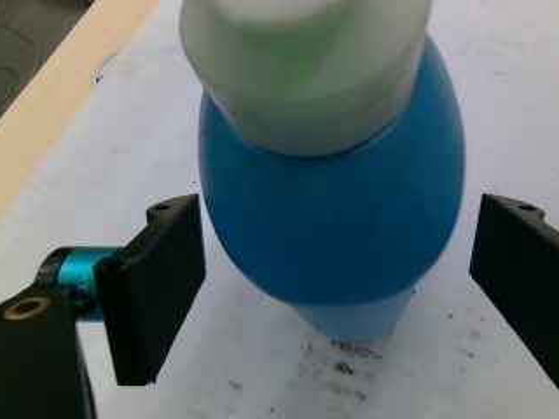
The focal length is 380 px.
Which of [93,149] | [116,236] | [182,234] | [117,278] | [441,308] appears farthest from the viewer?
[93,149]

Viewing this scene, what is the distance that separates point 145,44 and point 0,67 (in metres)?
1.407

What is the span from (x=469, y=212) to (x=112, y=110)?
0.875ft

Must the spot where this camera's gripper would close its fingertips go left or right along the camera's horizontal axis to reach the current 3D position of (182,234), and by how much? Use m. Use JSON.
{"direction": "left", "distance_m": 0.041}

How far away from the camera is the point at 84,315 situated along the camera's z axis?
76 millimetres

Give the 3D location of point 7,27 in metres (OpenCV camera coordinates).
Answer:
(-0.986, -0.666, 1.447)

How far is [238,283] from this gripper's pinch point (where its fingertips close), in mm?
133

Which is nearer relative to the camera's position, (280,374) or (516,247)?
(516,247)

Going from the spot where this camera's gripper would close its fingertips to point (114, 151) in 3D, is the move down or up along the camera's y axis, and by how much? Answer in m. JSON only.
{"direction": "up", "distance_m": 0.051}

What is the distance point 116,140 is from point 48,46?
1.374 m

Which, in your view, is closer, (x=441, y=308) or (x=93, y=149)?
(x=441, y=308)

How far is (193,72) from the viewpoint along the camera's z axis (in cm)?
29.8

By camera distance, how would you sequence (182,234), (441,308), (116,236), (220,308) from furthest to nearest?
(116,236) → (220,308) → (441,308) → (182,234)

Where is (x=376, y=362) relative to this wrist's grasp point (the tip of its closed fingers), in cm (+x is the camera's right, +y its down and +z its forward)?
(3.5, 7.5, 8.8)

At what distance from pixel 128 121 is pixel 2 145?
13.3 cm

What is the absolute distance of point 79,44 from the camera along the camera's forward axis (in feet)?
1.203

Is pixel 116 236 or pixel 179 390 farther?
pixel 116 236

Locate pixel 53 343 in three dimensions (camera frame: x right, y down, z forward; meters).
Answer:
(-0.032, 0.019, 0.056)

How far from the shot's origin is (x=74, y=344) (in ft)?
0.183

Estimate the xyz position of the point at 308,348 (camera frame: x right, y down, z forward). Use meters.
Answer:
(0.016, 0.078, 0.211)

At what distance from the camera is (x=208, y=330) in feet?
0.744

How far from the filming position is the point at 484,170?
0.735 feet

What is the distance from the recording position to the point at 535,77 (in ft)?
0.781

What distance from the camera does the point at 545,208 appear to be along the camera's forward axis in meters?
0.209

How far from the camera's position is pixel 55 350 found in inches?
2.16

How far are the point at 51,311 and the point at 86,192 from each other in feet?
0.790

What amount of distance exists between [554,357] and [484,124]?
0.647 ft
